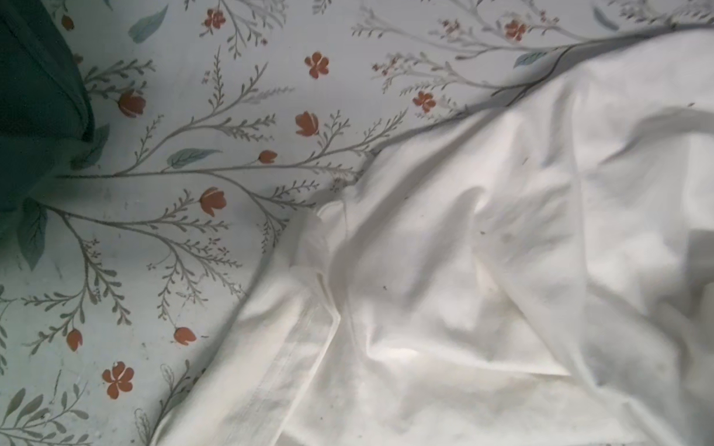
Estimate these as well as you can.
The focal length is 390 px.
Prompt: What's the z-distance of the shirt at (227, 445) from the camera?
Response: 18.9 cm

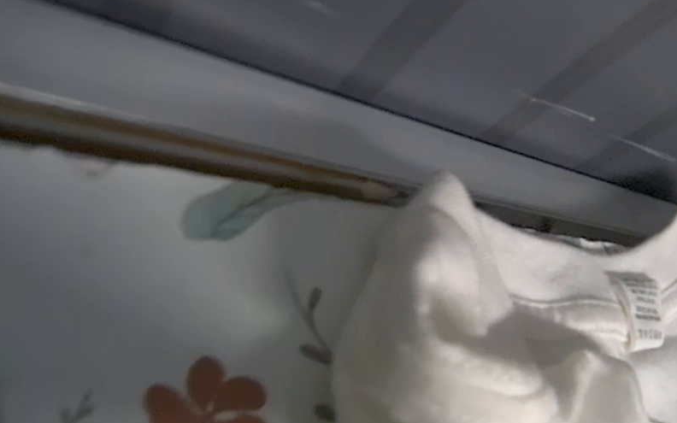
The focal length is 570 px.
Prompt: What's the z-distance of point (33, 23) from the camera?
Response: 12.9 cm

